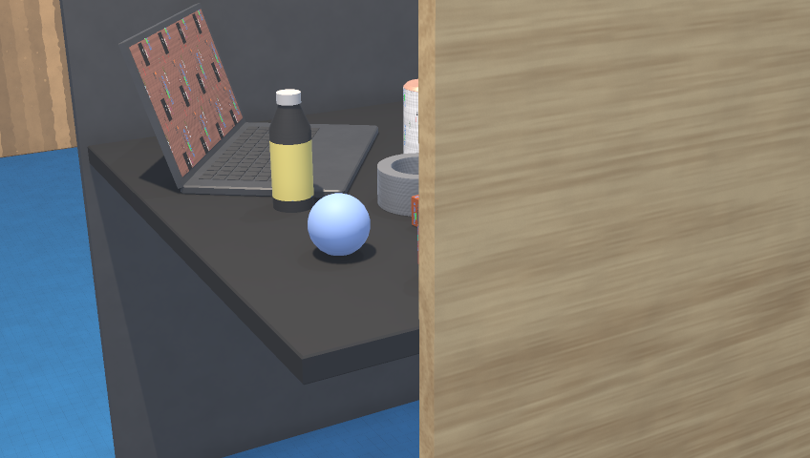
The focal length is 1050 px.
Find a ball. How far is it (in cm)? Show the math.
Pixel: (338, 224)
Endpoints: (316, 202), (360, 246)
Apparent size = sqrt((360 - 316)^2 + (246 - 202)^2) = 62 px
Physical size ≈ 6.7 cm
Depth = focal length * physical size / apparent size = 1050 * 6.7 / 62 = 113.5 cm
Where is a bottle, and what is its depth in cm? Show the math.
Pixel: (290, 155)
Endpoints: (287, 89), (294, 212)
Apparent size = sqrt((294 - 287)^2 + (212 - 89)^2) = 123 px
Physical size ≈ 15.2 cm
Depth = focal length * physical size / apparent size = 1050 * 15.2 / 123 = 129.8 cm
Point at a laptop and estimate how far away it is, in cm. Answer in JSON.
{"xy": [216, 119], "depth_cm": 154.1}
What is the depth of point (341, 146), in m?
1.531
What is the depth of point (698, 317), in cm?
81.5
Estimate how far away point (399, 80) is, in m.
1.825
